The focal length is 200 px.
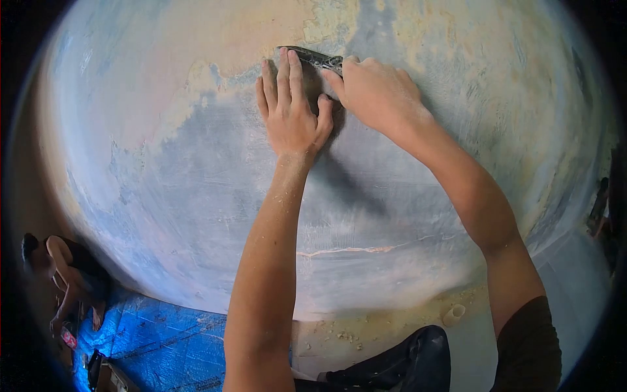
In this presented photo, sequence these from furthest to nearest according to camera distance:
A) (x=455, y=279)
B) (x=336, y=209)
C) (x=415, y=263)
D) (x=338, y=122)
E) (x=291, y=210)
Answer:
1. (x=455, y=279)
2. (x=415, y=263)
3. (x=336, y=209)
4. (x=338, y=122)
5. (x=291, y=210)

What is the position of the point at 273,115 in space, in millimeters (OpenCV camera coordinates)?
(-65, -115, 270)

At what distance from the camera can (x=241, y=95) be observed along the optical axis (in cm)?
27.6

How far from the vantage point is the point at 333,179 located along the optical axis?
0.363m

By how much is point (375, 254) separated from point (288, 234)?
0.325 m

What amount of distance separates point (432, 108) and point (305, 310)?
708mm

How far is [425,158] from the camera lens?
184mm

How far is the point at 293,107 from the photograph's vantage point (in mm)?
256

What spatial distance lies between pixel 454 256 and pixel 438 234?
0.549ft

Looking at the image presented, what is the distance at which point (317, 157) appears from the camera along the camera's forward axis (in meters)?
0.341

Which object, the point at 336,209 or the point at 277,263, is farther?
the point at 336,209

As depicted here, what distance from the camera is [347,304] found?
62.0cm

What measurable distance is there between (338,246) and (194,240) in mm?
369

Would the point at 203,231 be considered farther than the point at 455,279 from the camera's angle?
No

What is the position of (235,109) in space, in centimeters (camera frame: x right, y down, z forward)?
(-13.6, -13.9, 28.9)

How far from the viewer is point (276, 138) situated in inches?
11.48

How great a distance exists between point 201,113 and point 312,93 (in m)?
0.195

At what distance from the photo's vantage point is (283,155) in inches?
11.59

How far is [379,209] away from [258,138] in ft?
0.897

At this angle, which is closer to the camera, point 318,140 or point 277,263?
point 277,263

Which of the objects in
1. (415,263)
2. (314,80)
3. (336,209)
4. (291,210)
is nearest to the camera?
(291,210)

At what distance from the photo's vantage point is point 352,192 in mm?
378

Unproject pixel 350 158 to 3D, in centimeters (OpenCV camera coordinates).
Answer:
(5.6, -6.2, 34.2)
